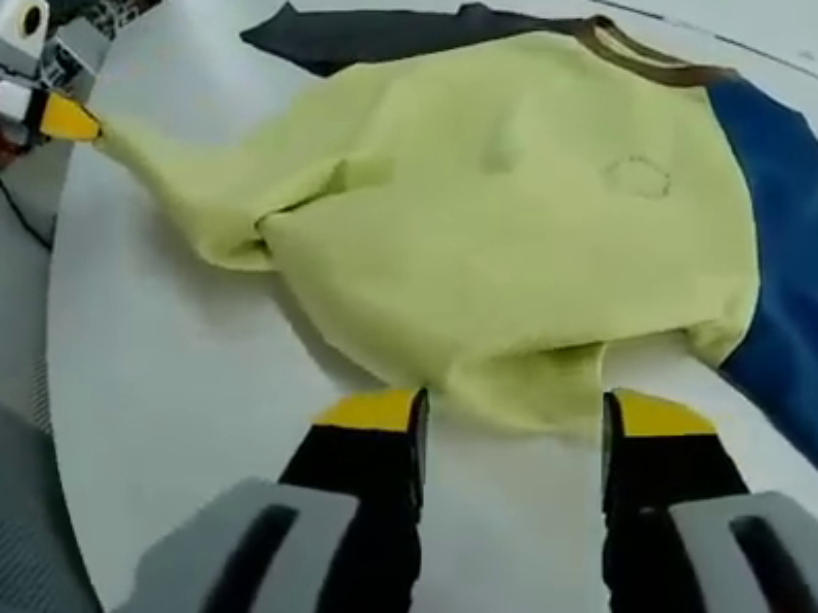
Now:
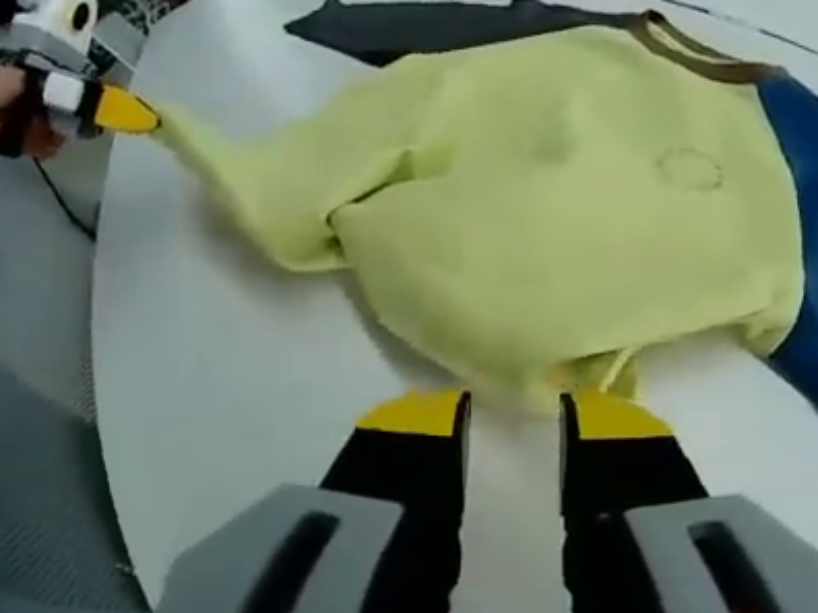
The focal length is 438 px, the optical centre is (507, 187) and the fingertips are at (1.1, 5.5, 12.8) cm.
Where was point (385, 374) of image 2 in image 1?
[322, 381]
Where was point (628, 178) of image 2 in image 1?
[575, 186]
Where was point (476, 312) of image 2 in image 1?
[416, 322]
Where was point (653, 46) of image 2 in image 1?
[600, 51]
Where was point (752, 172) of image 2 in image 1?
[704, 178]
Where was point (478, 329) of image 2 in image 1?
[418, 337]
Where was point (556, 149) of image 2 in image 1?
[501, 158]
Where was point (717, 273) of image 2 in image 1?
[666, 281]
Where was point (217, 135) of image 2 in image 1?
[169, 144]
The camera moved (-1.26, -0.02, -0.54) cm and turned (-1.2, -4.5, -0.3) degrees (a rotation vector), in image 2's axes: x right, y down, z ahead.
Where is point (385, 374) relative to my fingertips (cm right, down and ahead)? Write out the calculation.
Same point in image 1: (322, 381)
Lens distortion: too large to triangulate
Depth by eye ≈ 15.6 cm
Right of the camera ≈ -4.8 cm
Down from the camera ≈ 7.4 cm
From the fingertips = (right, down, depth) - fingertips = (-4.8, 7.4, 15.6) - (1.1, 5.5, 12.8) = (-5.9, 1.9, 2.8) cm
Would closing now pinch that exact spot? no
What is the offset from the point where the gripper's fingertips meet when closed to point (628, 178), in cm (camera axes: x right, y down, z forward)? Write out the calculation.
Same point in image 1: (575, 186)
Lens distortion: too large to triangulate
Depth by eye ≈ 20.2 cm
Right of the camera = (x - centre x) · depth / focal length = (628 - 507) · 20.2 / 438 = 5.6 cm
Down from the camera = (y - centre y) · depth / focal length = (178 - 187) · 20.2 / 438 = -0.4 cm
From the fingertips = (right, down, depth) - fingertips = (5.6, -0.4, 20.2) - (1.1, 5.5, 12.8) = (4.5, -5.9, 7.4) cm
Would closing now pinch that exact spot? no
